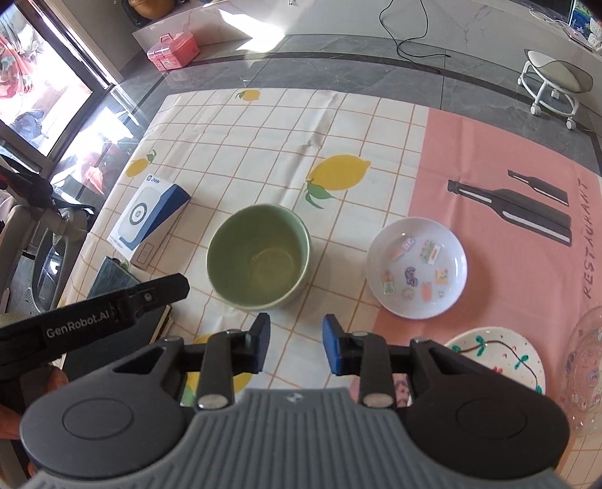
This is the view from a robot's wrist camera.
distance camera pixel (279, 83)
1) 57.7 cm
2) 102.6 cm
2) 102.6 cm
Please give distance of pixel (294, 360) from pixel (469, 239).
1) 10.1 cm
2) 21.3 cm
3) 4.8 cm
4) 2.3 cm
2) 21.3 cm
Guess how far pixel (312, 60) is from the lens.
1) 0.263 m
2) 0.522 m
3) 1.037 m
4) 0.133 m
3) 1.037 m
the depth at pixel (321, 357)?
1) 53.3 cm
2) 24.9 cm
2) 24.9 cm
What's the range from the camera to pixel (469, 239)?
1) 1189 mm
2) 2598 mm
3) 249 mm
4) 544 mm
3) 249 mm
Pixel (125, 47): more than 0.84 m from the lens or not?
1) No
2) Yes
2) Yes
